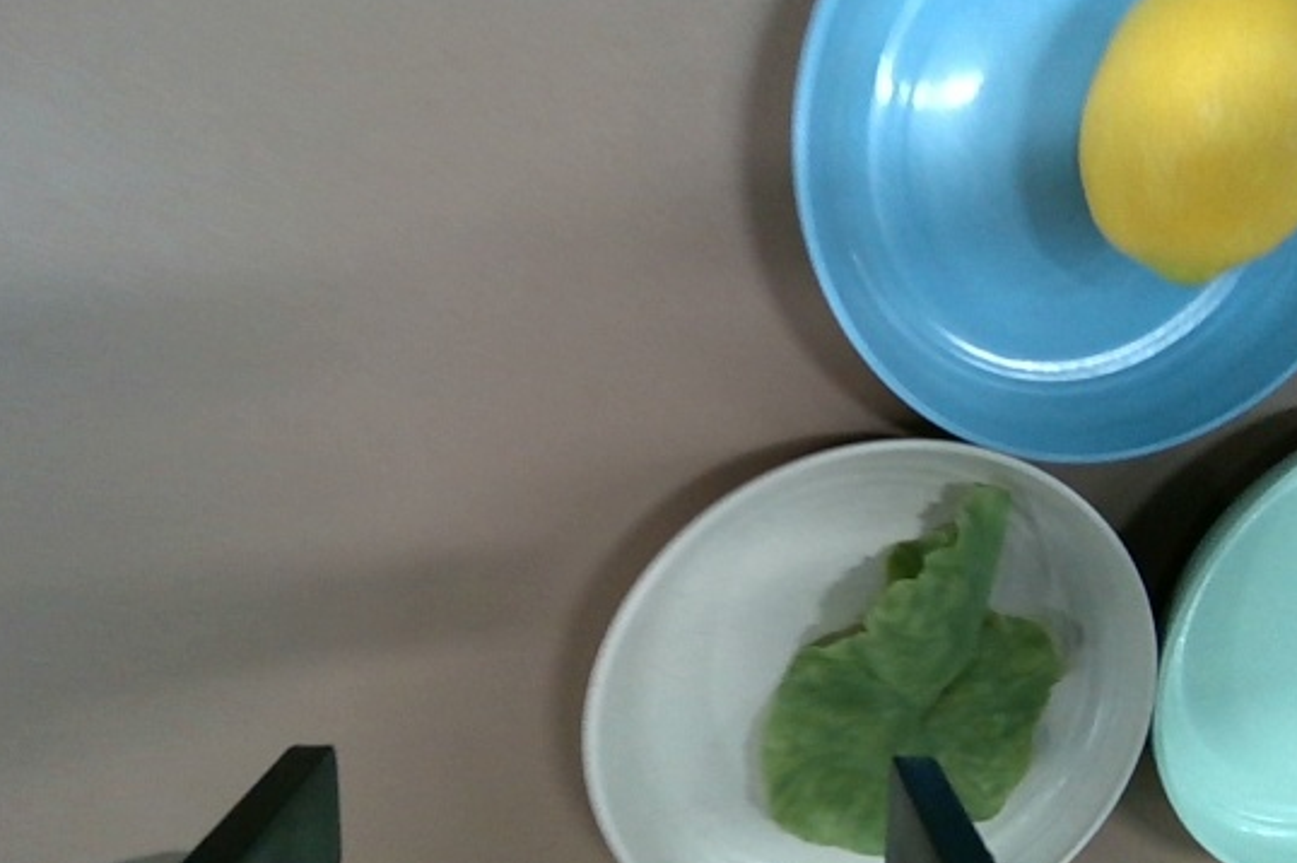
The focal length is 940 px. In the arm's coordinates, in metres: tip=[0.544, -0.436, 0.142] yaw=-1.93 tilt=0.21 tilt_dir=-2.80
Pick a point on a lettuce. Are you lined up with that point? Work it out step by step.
Lettuce: pixel (919, 676)
Where the gripper would land: (578, 528)
Offset right in the picture ≈ 0.107 m
Offset up in the picture ≈ -0.049 m
Picture right, in the arm's axes = (cos(yaw), sin(yaw)) = (cos(-1.93), sin(-1.93)) = (-0.352, -0.936)
Picture up, in the arm's axes = (-sin(yaw), cos(yaw)) = (0.936, -0.352)
Move = offset right × picture right + offset up × picture up = 0.107 × (-0.352, -0.936) + (-0.049) × (0.936, -0.352) = (-0.084, -0.083) m
New position = tip + move = (0.544, -0.436) + (-0.084, -0.083) = (0.460, -0.519) m
Length of the move = √((-0.084)² + (-0.083)²) = 0.118 m
Lined up (within 0.02 m)? 0.118 ≥ 0.02, so no
